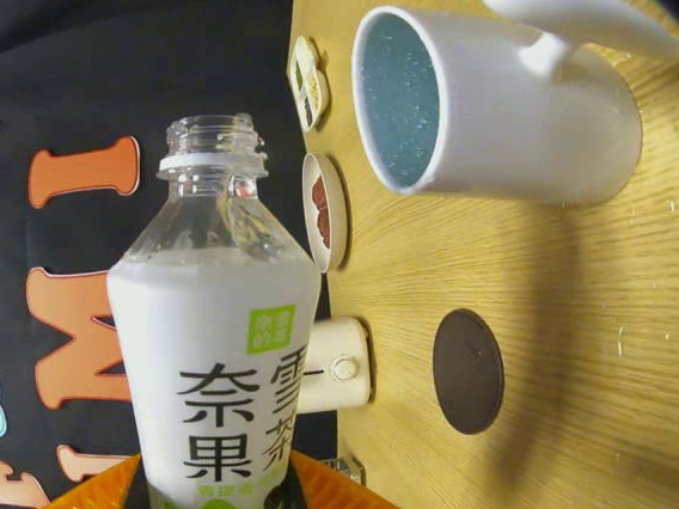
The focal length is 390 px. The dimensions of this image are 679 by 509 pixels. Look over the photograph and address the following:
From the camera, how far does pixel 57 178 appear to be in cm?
71.3

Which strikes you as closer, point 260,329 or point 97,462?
point 260,329

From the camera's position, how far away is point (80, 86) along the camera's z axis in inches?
30.23

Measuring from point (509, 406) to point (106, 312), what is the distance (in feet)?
2.420

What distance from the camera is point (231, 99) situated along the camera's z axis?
2.628 ft

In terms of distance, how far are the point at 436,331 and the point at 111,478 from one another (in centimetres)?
23.0

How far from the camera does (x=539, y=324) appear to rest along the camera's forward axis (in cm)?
16.5

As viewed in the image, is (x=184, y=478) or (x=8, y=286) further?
(x=8, y=286)

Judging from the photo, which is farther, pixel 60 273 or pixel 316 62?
pixel 60 273

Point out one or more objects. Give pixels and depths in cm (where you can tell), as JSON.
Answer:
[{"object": "small white block", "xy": [340, 366], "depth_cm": 39.4}, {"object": "white cup", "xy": [505, 114]}, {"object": "dark round coaster", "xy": [466, 372], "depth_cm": 22.8}, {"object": "wooden table", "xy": [589, 324]}, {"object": "bottle", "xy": [218, 360], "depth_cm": 8.1}]

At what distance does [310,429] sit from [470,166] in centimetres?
74.5

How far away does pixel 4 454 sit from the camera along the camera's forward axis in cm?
57.7

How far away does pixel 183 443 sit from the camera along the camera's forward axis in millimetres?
84

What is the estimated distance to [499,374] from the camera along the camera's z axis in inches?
7.63

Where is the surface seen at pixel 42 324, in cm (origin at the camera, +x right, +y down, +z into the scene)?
(-62.6, 16.6, 65.0)

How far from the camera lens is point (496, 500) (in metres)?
0.167

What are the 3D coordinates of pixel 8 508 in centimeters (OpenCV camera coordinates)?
(-82.9, 80.6, 54.7)

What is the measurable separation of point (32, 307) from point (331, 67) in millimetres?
795
